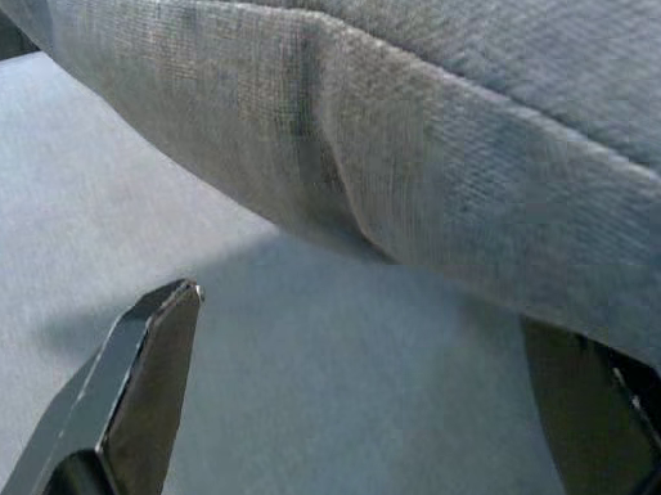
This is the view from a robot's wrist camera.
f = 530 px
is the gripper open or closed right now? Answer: It's open, with the two fingers spread well apart.
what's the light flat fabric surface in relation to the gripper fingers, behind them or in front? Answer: behind the fingers
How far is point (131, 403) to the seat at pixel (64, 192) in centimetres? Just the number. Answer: 33.3
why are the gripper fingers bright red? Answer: They aren't red, the fingers are dark, close to black.
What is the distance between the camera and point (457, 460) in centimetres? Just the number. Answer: 25.4
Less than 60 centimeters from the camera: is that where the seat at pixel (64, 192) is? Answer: Yes
